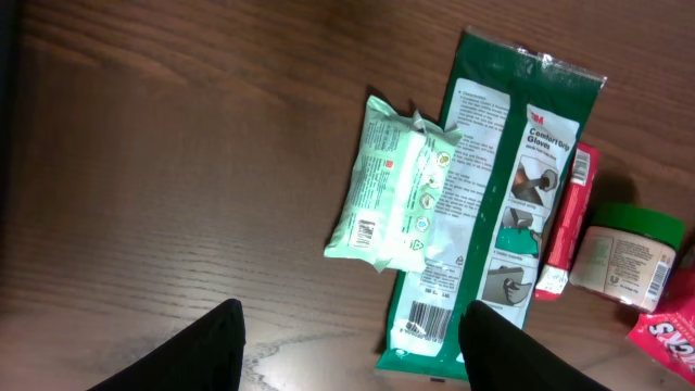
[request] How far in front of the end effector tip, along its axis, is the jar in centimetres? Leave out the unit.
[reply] 17.1
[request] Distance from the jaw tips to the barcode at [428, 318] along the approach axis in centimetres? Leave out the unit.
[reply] 15.6
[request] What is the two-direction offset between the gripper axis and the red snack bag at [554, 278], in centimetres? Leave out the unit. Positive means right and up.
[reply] (19.6, -14.8)
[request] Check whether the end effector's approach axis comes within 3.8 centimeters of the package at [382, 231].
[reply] nope
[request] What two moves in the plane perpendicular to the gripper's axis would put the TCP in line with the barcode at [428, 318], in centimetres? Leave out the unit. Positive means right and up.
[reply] (6.7, -15.7)
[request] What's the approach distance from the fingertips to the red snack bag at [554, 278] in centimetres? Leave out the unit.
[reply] 19.8
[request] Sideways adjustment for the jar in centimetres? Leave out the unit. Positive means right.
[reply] 23.3
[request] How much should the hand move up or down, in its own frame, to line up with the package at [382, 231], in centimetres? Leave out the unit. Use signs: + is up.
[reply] -7.6
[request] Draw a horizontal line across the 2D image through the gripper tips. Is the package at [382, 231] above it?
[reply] yep
